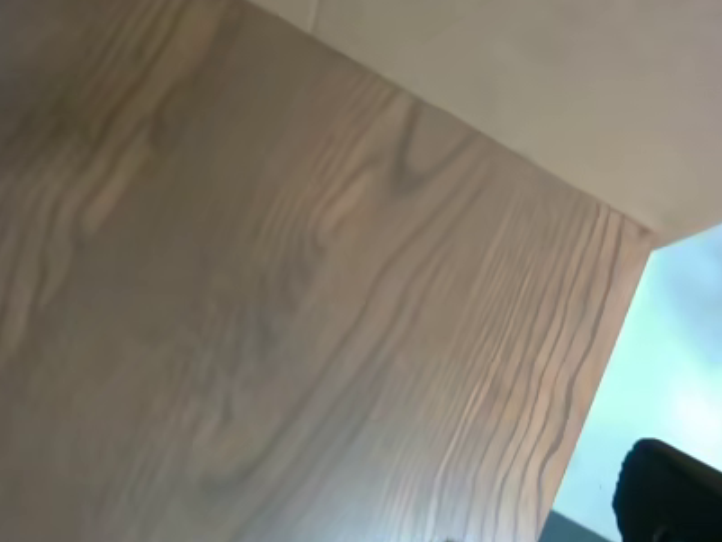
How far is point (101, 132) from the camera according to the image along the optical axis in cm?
49.6

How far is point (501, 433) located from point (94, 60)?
490 mm

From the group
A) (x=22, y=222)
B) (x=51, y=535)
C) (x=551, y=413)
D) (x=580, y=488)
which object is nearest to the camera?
(x=51, y=535)

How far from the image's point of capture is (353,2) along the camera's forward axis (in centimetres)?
50.4

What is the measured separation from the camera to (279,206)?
1.695ft

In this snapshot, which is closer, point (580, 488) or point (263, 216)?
point (263, 216)

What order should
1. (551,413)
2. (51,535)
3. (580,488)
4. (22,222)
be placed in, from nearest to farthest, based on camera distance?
1. (51,535)
2. (22,222)
3. (551,413)
4. (580,488)

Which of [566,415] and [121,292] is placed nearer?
[121,292]

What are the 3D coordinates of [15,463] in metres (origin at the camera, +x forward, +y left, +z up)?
(0.419, 0.265, -0.148)

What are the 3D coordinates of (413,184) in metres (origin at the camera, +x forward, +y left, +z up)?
(0.550, -0.047, 0.080)

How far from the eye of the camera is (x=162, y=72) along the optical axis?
522mm

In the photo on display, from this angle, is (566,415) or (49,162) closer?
(49,162)

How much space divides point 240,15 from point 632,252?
0.44 m

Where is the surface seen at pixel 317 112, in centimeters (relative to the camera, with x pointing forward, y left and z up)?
(54.7, 4.1, 14.8)

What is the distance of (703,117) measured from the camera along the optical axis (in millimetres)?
447

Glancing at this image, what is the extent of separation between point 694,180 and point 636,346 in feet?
2.80

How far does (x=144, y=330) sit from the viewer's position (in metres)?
0.47

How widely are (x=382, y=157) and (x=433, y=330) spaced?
0.17 metres

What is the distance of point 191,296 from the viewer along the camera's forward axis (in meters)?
0.48

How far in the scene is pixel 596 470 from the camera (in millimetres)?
1207

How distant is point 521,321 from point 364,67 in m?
0.28

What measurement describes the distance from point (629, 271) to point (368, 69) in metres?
0.31

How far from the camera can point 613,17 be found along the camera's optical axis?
41.0 centimetres
